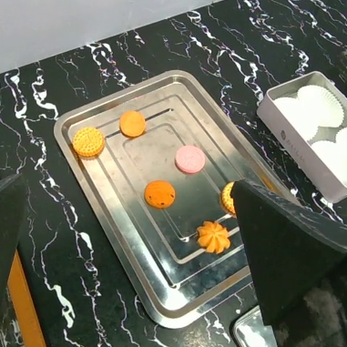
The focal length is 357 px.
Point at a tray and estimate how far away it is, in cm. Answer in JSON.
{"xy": [117, 220], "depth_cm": 49.0}
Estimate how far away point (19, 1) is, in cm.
53.7
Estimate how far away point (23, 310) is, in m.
0.404
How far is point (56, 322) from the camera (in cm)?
42.1
